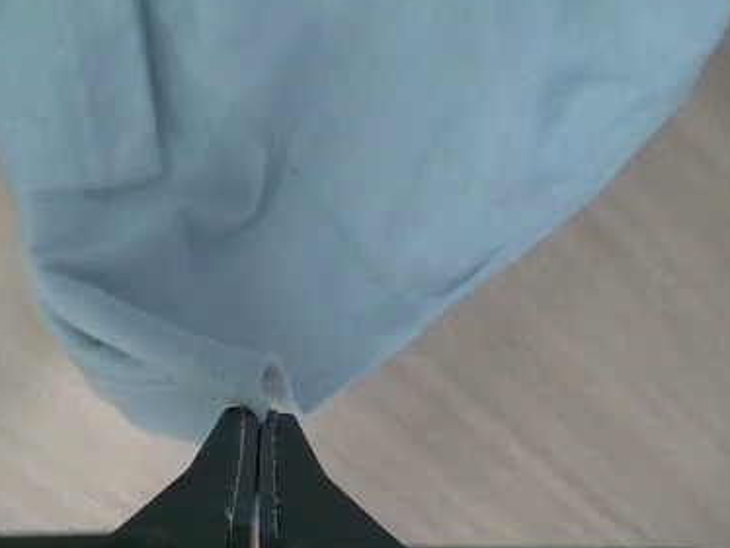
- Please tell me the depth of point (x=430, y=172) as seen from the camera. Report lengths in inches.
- 10.8 in.
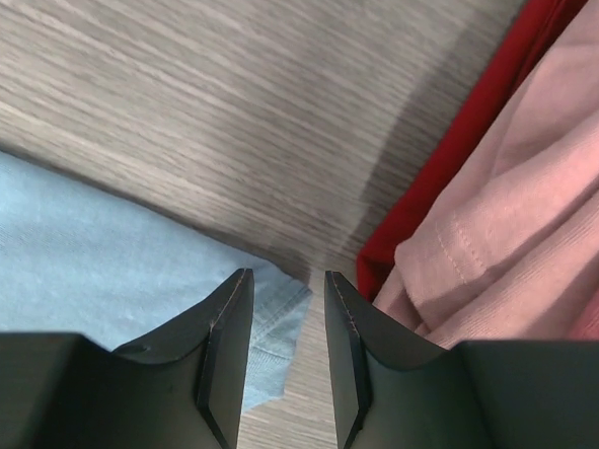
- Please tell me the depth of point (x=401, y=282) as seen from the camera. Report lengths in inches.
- 5.2 in.
